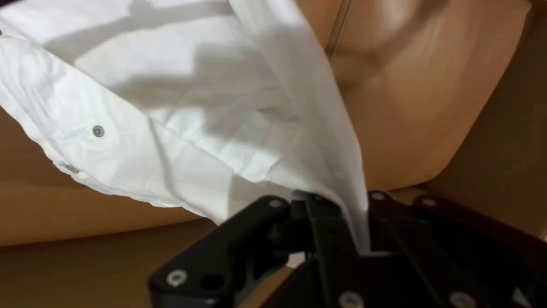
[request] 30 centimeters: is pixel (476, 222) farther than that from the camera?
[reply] no
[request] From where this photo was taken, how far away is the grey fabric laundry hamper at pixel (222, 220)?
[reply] I can't spot any grey fabric laundry hamper.
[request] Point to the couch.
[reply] (423, 111)
